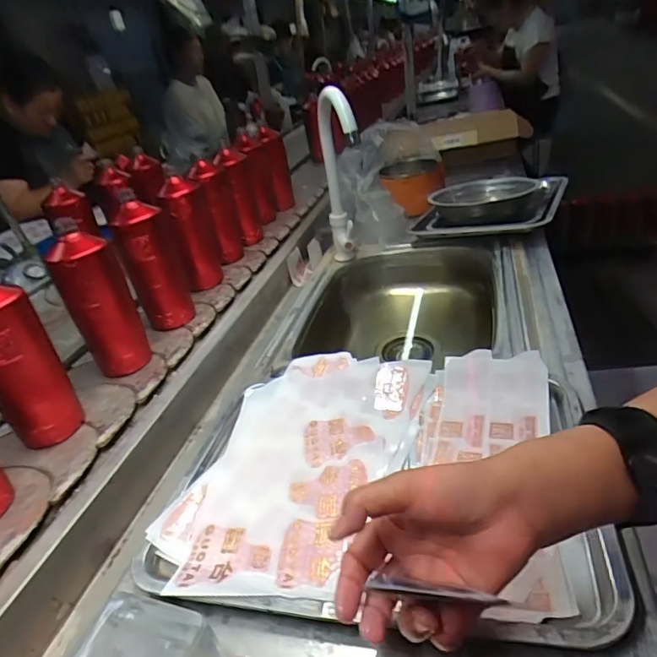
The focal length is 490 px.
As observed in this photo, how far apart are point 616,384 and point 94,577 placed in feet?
3.71

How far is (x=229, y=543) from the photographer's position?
43.8 cm

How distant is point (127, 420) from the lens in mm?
591

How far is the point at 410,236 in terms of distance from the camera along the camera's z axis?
94.5 cm

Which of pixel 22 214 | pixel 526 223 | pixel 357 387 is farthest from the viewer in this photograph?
pixel 22 214

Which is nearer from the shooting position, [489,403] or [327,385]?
[489,403]

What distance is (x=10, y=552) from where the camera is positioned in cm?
44.3

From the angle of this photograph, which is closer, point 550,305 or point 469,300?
point 550,305

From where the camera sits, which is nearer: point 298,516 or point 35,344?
point 298,516

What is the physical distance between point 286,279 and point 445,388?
49.0 centimetres

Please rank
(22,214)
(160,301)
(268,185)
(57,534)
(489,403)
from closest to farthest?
1. (57,534)
2. (489,403)
3. (160,301)
4. (268,185)
5. (22,214)

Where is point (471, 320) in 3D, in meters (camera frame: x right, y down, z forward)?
(0.256, -0.014, 0.879)

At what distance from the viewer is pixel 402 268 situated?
3.242ft

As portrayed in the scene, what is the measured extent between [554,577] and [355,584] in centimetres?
15.1

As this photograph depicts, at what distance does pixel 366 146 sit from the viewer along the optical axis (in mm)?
1154

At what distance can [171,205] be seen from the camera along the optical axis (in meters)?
0.82

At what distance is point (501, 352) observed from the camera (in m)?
0.61

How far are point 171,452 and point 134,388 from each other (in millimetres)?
105

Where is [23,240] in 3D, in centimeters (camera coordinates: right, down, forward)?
(-72.1, -20.8, 116.1)

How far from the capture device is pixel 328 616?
0.35 m

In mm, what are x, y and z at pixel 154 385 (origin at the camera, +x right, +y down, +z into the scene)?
(-227, 74, 640)

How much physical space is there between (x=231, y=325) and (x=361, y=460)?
34.4 centimetres

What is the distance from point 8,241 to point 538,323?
1.41 metres
